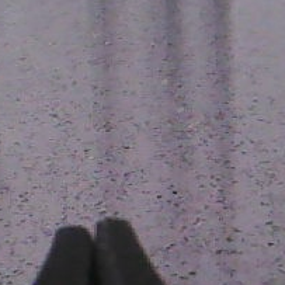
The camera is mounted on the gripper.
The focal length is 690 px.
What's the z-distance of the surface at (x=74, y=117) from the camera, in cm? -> I'd say 38.6cm.
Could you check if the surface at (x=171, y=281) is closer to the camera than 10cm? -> No.
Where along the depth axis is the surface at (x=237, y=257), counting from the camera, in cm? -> About 26.8cm.
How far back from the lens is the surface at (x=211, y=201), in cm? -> About 30.3cm.
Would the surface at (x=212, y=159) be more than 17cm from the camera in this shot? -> Yes.
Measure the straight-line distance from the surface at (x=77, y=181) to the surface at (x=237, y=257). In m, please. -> They're about 0.090m apart.
